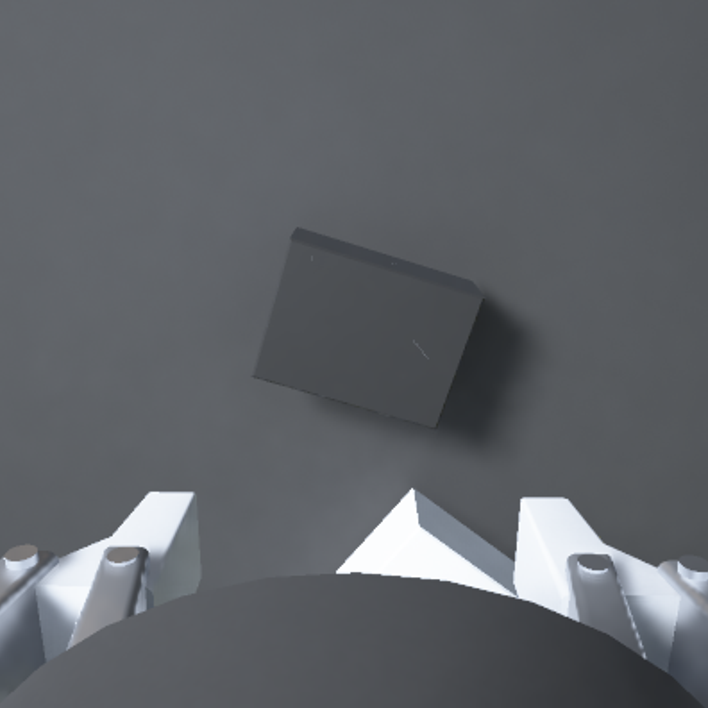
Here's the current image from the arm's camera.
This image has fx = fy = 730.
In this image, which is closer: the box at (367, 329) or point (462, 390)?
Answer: the box at (367, 329)
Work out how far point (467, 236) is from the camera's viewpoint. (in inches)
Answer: 10.0in
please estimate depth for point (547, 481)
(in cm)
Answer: 28.2cm
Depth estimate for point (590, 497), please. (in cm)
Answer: 28.3cm
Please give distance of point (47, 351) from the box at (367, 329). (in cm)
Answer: 12.0cm
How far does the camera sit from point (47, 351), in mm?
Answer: 267mm
